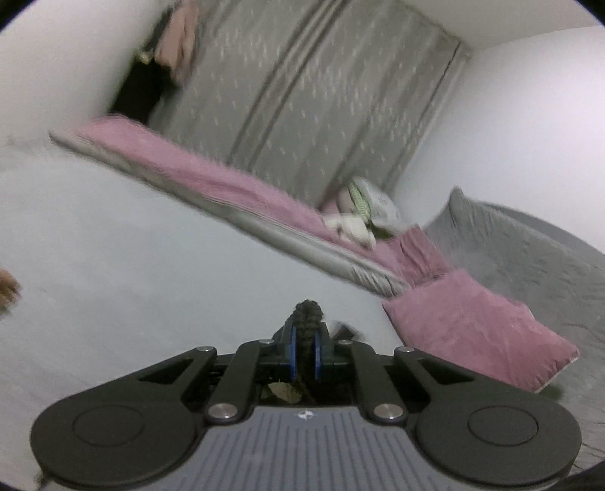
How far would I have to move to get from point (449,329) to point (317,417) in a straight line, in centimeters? 82.3 cm
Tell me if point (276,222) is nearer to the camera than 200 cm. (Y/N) Y
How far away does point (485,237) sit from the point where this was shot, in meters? 1.153 m
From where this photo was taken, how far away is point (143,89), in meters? 1.718 m
